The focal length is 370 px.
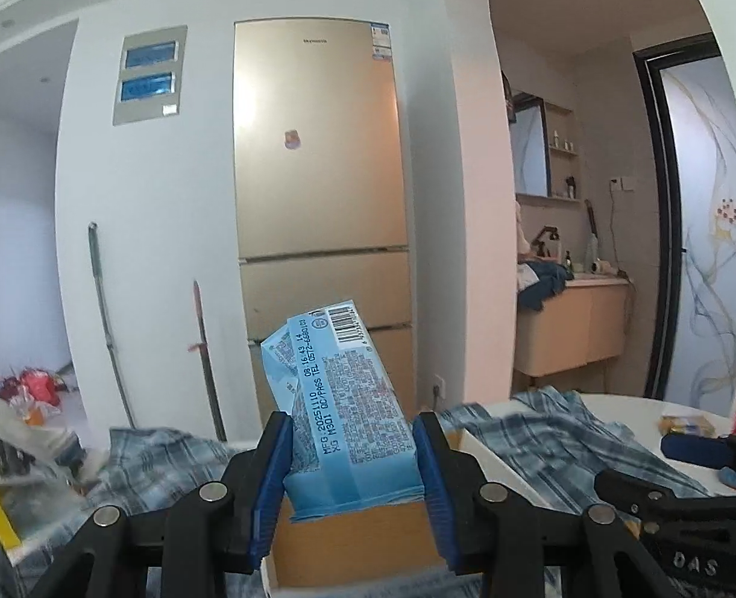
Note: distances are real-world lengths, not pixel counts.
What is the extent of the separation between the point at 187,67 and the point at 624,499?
1.908 meters

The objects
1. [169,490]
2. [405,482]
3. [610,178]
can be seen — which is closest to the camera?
[405,482]

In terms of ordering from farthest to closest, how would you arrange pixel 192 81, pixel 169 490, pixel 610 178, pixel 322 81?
1. pixel 610 178
2. pixel 192 81
3. pixel 322 81
4. pixel 169 490

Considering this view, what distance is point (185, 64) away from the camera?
130.0 centimetres

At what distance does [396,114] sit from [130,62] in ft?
4.308

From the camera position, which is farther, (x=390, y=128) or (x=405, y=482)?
(x=390, y=128)

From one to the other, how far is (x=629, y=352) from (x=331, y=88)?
2.006 m

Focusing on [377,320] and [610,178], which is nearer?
[377,320]

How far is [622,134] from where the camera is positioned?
163.0 centimetres

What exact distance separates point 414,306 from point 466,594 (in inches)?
63.00

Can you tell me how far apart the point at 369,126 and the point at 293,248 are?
1.493ft

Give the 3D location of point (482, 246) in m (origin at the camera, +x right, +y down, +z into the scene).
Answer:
(0.425, -0.197, 1.325)

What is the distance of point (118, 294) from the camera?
53.91 inches

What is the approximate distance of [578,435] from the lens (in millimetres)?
368

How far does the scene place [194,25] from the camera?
4.169ft

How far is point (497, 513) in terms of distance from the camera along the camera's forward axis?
62 millimetres

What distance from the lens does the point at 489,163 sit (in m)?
1.290

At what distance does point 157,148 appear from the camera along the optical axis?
4.380 feet

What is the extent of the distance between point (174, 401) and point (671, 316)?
2.579m

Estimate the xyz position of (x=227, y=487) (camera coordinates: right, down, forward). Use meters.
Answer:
(-0.031, 0.041, 0.069)

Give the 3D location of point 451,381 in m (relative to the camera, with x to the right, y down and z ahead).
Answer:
(0.351, 0.339, 1.491)

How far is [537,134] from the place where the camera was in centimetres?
184.5

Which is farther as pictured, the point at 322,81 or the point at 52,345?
the point at 52,345
